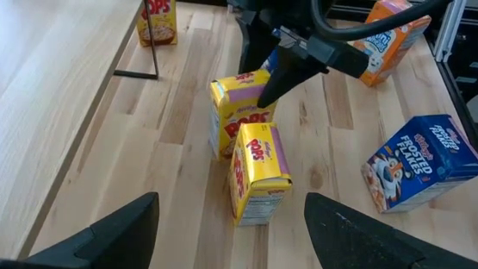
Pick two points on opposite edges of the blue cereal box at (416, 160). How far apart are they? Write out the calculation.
True size ≈ 12.8 cm
Endpoints: (367, 186), (464, 136)
Apparent size = sqrt((464 - 367)^2 + (186 - 136)^2) = 109 px
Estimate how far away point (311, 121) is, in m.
0.457
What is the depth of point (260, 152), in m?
0.270
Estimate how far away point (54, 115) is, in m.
0.258
